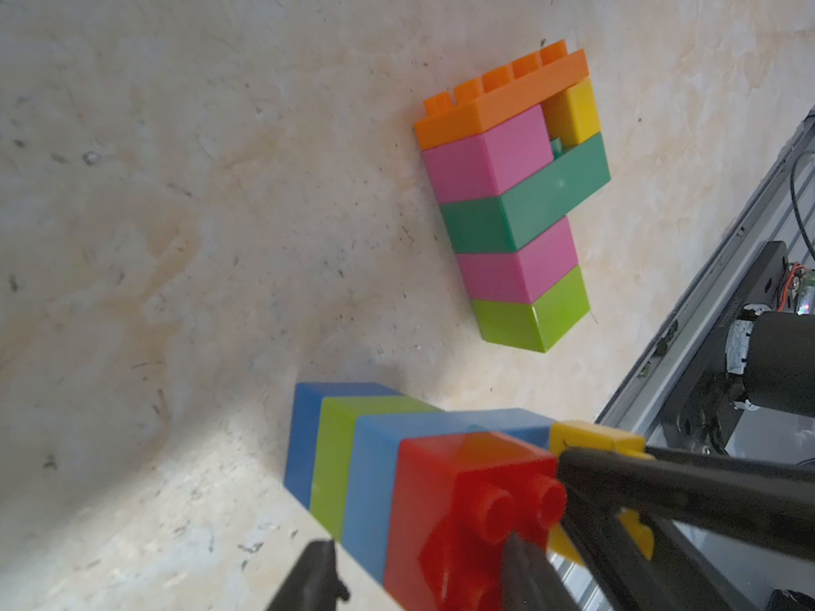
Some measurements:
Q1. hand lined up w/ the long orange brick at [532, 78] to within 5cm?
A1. No.

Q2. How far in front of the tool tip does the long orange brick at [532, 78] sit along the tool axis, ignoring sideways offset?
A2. 10.2cm.

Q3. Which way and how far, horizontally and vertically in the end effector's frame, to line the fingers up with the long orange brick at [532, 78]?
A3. 4.1cm right / 7.5cm up.

